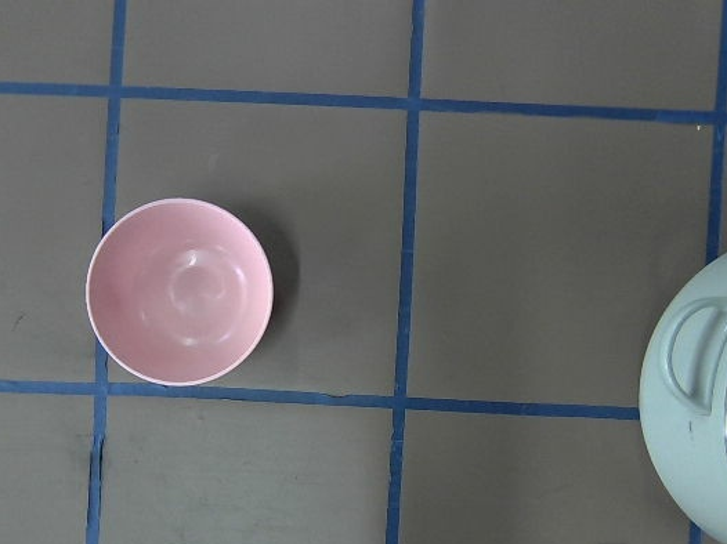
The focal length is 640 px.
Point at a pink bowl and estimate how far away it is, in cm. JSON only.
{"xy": [180, 286], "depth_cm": 50.9}
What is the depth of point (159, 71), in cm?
51.4
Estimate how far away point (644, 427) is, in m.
0.49
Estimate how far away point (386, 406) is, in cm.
51.3
